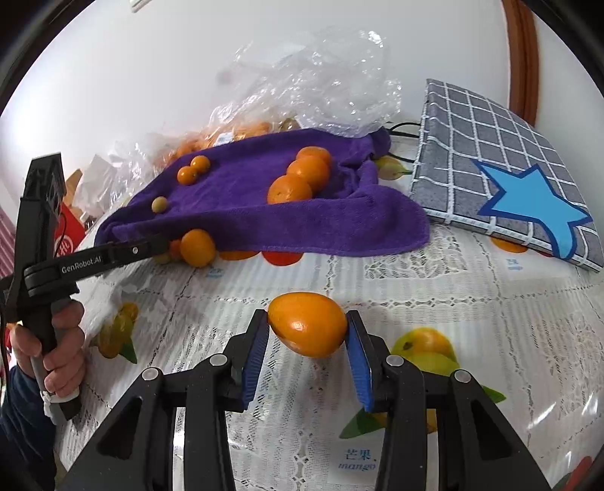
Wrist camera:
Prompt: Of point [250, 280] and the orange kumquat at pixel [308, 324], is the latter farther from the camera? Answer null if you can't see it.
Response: no

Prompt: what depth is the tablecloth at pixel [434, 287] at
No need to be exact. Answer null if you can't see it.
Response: 14 cm

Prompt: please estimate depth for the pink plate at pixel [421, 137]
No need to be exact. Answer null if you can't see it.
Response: null

